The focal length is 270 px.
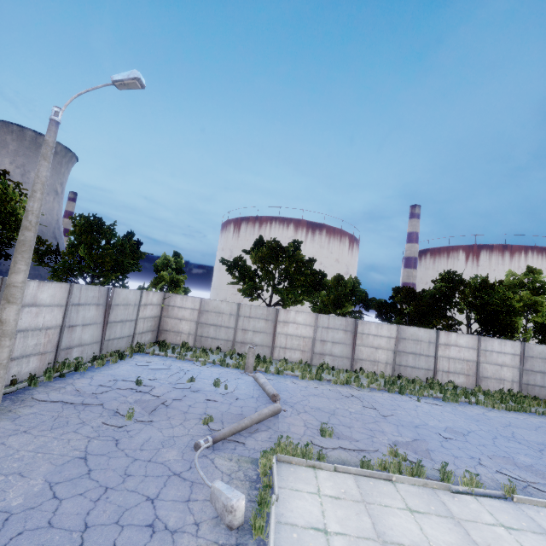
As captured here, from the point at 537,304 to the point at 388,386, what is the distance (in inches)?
763

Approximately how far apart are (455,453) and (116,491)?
10.0m

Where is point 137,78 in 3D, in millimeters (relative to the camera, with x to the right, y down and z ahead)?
(-3966, -5718, 8008)

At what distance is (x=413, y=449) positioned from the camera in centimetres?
886

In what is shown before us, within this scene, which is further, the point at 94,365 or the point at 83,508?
the point at 94,365

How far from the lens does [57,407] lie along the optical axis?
850cm

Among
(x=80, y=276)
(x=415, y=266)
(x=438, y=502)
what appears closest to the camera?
(x=438, y=502)

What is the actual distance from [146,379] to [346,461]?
29.0 ft

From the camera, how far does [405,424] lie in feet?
36.2

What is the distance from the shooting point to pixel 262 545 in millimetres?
4684

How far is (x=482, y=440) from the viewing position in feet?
34.3

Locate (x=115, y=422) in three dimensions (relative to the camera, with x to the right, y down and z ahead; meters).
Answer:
(-4.59, 4.37, 7.96)

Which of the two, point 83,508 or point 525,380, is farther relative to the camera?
point 525,380

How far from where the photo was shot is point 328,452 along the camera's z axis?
802 cm

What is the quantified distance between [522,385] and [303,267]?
1723 cm

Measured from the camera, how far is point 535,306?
24891mm

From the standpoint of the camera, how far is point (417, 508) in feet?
20.1

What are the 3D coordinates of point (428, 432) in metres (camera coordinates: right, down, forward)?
(5.98, 6.14, 10.48)

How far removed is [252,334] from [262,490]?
1410 centimetres

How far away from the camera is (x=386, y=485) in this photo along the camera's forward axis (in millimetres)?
6859

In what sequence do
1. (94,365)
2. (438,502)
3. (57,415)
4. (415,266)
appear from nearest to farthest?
(438,502) < (57,415) < (94,365) < (415,266)

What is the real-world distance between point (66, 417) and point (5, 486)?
2.96 m

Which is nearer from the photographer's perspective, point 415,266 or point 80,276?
point 80,276
